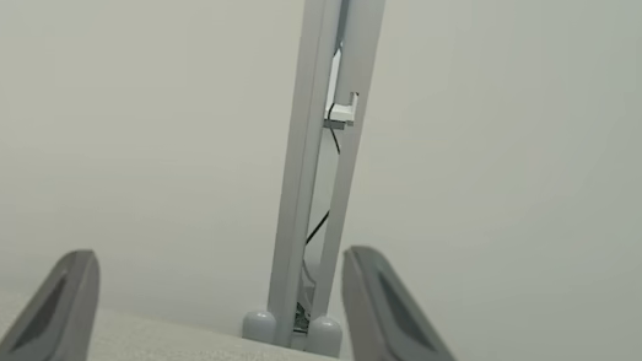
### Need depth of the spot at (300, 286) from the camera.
roughly 70 centimeters

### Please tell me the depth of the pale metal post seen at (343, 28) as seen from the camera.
roughly 61 centimeters

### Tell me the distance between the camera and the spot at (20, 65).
roughly 61 centimeters

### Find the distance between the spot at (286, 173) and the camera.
roughly 65 centimeters

